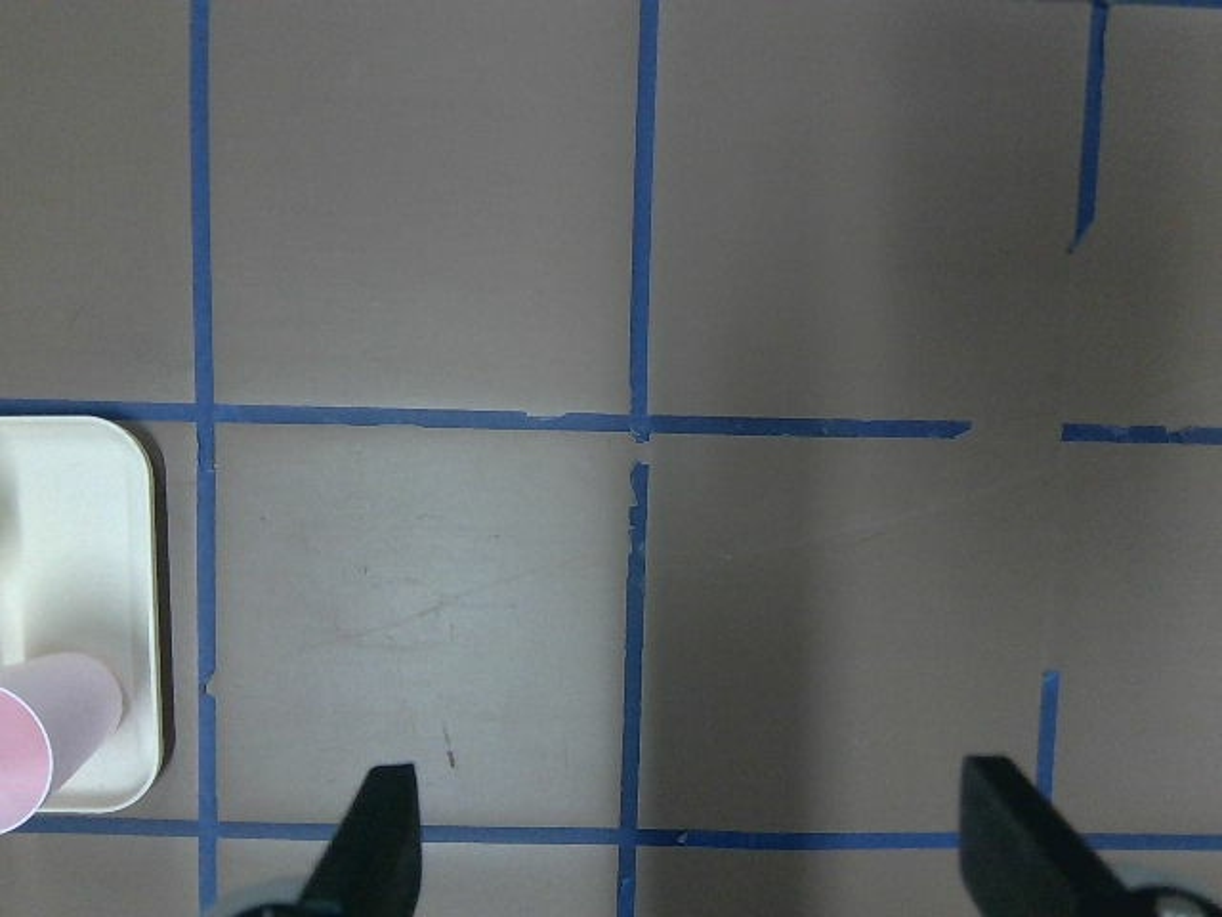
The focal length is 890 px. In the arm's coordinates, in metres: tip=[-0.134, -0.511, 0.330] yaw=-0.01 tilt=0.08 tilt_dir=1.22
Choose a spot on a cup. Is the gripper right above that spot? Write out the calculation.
Cup: pixel (62, 698)
Spot straight below the gripper: (628, 541)
Gap right in the picture ≈ -0.287 m
Gap up in the picture ≈ -0.064 m
Picture right, in the arm's axes = (cos(yaw), sin(yaw)) = (cos(-0.01), sin(-0.01)) = (1.000, -0.010)
Picture up, in the arm's axes = (-sin(yaw), cos(yaw)) = (0.010, 1.000)
Move = gap right × picture right + gap up × picture up = -0.287 × (1.000, -0.010) + (-0.064) × (0.010, 1.000) = (-0.288, -0.061) m
New position = tip + move = (-0.134, -0.511) + (-0.288, -0.061) = (-0.422, -0.572) m
Distance to move = √((-0.288)² + (-0.061)²) = 0.294 m
Lined up (within 0.02 m)? 0.294 ≥ 0.02, so no
